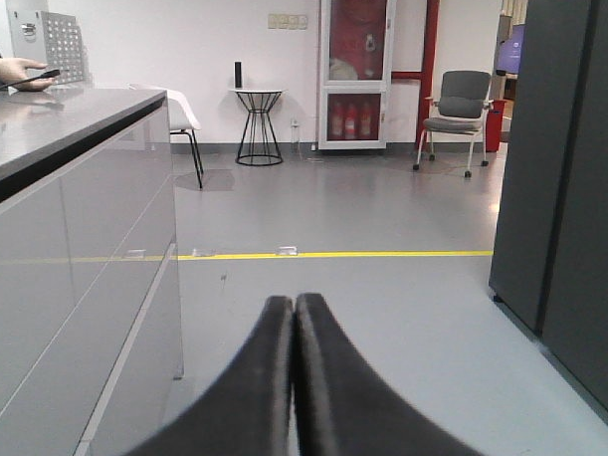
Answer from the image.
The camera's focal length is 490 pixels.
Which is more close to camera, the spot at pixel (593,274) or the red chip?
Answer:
not found
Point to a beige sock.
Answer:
no beige sock in view
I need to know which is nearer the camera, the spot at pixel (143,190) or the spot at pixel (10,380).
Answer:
the spot at pixel (10,380)
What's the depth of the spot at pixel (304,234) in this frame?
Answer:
292.0 centimetres
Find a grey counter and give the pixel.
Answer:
(68,215)
